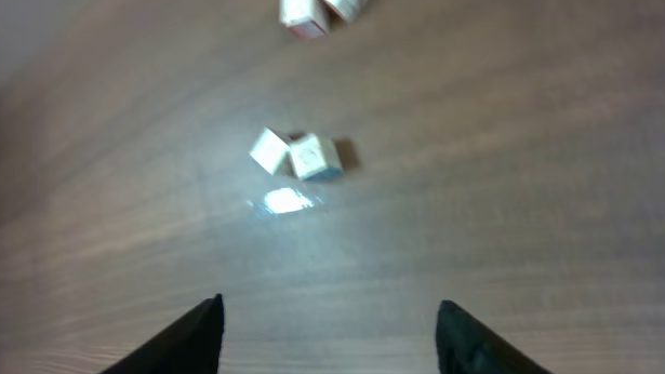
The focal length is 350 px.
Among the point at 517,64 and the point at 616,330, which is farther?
the point at 517,64

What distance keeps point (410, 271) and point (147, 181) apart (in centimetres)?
34.5

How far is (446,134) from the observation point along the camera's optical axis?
0.27 metres

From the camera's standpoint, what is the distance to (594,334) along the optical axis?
21.7 cm

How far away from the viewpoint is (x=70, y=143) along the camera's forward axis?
0.54 metres

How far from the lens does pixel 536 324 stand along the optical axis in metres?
0.23

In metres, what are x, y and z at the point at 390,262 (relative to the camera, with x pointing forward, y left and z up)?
(0.283, -0.047, -0.061)

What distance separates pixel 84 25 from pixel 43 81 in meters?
0.14

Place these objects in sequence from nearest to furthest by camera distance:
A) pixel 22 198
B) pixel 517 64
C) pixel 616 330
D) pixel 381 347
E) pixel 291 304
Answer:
pixel 616 330, pixel 517 64, pixel 381 347, pixel 291 304, pixel 22 198

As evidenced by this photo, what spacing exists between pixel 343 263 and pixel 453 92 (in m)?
0.17

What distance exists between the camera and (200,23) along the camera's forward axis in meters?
0.41

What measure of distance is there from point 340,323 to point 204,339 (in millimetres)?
236

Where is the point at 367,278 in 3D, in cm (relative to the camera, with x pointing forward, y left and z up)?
(29.1, -2.9, -7.6)

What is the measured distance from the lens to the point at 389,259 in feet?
0.93

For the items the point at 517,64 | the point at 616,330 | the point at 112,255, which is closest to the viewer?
the point at 616,330

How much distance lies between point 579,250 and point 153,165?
1.455 feet

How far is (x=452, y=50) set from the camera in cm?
27.2

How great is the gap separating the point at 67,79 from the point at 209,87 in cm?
33.7

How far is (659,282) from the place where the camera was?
0.20 m

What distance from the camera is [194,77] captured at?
0.41 m

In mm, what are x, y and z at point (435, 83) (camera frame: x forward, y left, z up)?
(276, -81, 81)

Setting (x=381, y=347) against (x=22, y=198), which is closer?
(x=381, y=347)

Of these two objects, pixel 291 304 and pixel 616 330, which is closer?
pixel 616 330
